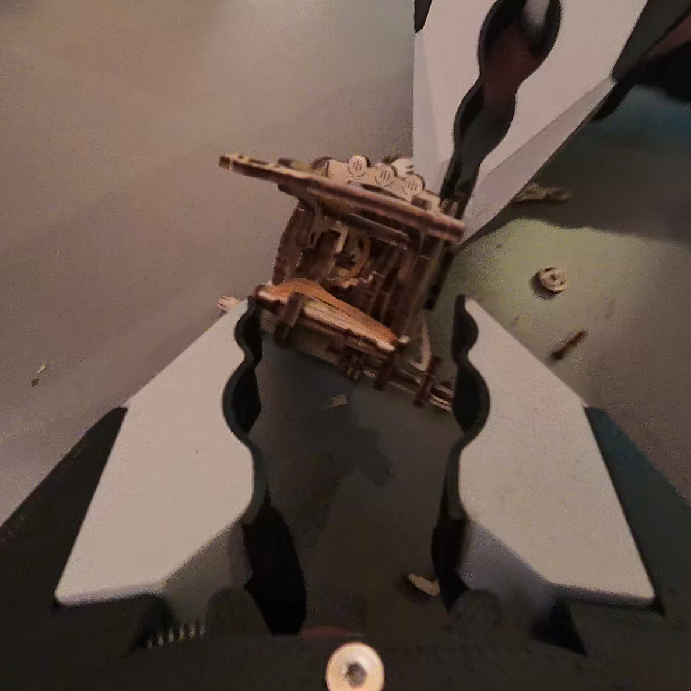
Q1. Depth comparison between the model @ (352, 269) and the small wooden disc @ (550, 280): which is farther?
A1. The small wooden disc.

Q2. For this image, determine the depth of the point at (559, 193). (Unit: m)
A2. 0.229 m.

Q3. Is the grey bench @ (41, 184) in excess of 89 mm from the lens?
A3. Yes.

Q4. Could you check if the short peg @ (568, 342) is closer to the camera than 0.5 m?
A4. Yes.

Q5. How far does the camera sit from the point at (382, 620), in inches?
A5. 5.6 in.

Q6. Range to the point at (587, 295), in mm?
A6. 209 mm.

